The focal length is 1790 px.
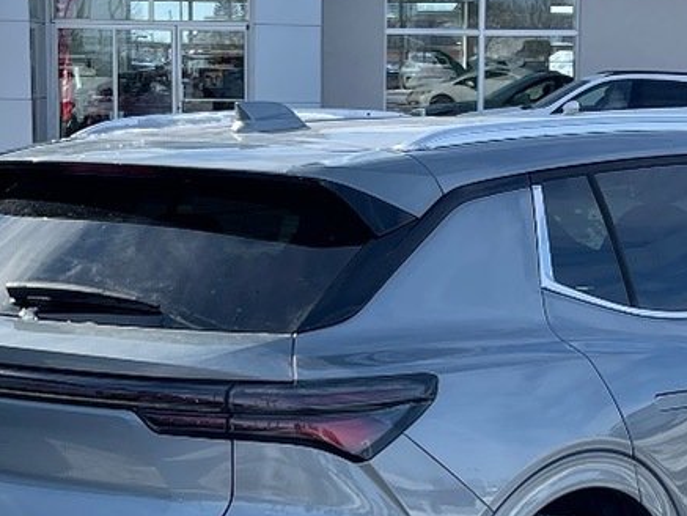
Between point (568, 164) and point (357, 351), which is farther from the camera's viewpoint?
point (568, 164)

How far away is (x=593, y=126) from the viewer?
16.3 ft

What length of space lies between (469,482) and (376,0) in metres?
24.5

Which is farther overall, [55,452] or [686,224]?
[686,224]

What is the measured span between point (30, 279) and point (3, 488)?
1.88 feet

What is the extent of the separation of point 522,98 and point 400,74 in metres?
4.18

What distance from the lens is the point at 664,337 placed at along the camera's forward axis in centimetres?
459

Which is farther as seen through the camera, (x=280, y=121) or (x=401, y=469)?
(x=280, y=121)

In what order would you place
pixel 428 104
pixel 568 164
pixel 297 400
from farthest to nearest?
1. pixel 428 104
2. pixel 568 164
3. pixel 297 400

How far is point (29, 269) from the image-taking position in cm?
432

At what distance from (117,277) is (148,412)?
483 mm

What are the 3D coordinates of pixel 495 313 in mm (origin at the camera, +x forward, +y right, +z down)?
(4206, 359, 131)

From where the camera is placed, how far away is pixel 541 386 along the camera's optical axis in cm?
414

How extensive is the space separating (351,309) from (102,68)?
24.5 meters

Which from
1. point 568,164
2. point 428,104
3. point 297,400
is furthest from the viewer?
point 428,104

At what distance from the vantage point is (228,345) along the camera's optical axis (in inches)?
150

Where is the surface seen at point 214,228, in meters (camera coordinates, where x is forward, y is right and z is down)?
(4.17, -0.30, -0.07)

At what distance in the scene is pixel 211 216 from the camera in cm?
420

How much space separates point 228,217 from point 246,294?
28cm

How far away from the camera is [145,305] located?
4022 mm

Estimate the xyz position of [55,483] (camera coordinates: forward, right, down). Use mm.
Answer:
(3860, -623, 488)

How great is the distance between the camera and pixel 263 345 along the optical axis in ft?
12.5

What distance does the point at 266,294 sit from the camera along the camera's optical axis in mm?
3960
